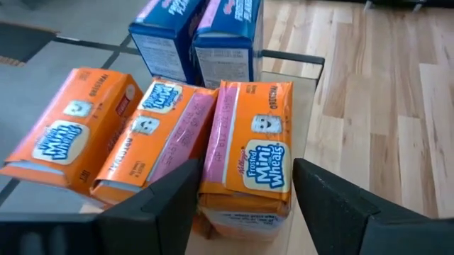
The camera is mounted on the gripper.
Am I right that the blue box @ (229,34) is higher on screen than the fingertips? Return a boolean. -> True.
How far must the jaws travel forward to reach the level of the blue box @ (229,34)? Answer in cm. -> 6.4 centimeters or so.
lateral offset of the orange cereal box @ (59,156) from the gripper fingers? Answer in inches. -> Close to 3.6 inches to the left.
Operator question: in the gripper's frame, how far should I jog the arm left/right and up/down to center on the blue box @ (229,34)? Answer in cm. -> It's 1.0 centimeters to the left and 6.3 centimeters up in the gripper's frame.
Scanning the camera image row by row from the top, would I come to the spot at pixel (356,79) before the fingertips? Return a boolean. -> True.
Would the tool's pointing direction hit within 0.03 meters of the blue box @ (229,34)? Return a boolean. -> False
